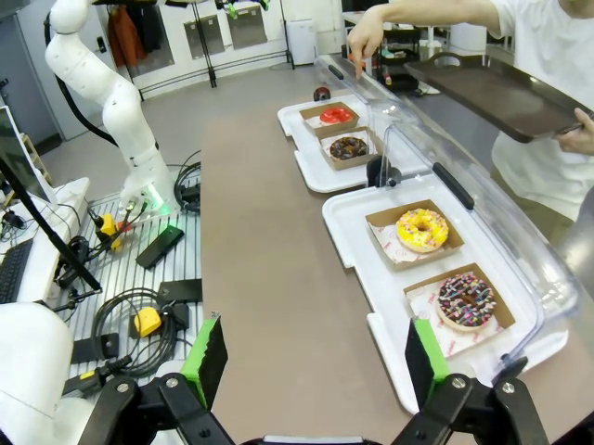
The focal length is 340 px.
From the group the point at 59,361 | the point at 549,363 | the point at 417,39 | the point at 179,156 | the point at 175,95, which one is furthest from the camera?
the point at 175,95

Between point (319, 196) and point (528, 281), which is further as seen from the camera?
point (319, 196)

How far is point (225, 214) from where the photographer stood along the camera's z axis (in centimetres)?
73.6

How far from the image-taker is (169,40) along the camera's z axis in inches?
143.39

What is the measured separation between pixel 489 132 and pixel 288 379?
283.0cm

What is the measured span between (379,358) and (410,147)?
33.5 cm

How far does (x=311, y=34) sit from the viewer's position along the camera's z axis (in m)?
3.94

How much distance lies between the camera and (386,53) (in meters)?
3.12

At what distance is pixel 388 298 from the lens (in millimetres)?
522

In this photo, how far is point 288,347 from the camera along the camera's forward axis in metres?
0.50

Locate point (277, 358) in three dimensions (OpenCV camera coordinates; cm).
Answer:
(-3.2, 19.5, 48.4)

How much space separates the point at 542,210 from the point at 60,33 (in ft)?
4.34

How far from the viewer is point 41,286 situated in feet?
2.47

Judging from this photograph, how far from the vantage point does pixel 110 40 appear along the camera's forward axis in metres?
3.25

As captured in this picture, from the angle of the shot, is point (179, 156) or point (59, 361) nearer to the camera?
point (59, 361)

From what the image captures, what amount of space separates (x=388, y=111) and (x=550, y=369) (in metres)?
0.55

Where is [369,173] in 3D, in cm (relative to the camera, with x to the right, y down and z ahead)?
(15.1, -11.8, 68.6)
